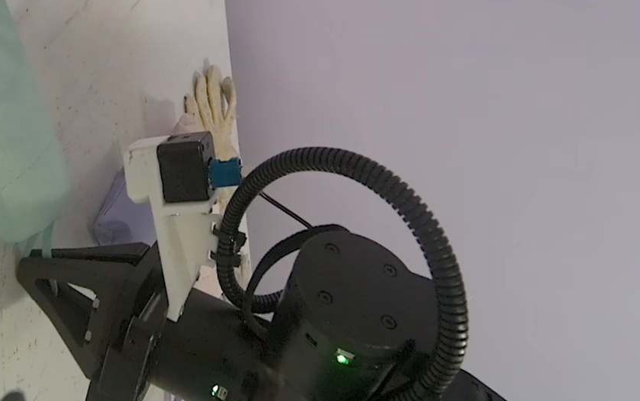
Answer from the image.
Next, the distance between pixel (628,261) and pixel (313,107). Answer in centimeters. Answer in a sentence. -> The actual distance between pixel (628,261) and pixel (313,107) is close to 39.9 centimeters.
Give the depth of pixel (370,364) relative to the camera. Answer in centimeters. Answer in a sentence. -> Pixel (370,364) sits 25.4 centimeters from the camera.
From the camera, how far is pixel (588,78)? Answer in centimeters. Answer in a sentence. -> Pixel (588,78) has a depth from the camera of 71.2 centimeters.
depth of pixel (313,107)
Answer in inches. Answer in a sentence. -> The distance from the camera to pixel (313,107) is 30.1 inches.
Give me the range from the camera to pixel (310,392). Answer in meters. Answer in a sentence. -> In this image, the depth of pixel (310,392) is roughly 0.270 meters.
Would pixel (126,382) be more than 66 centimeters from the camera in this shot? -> Nope
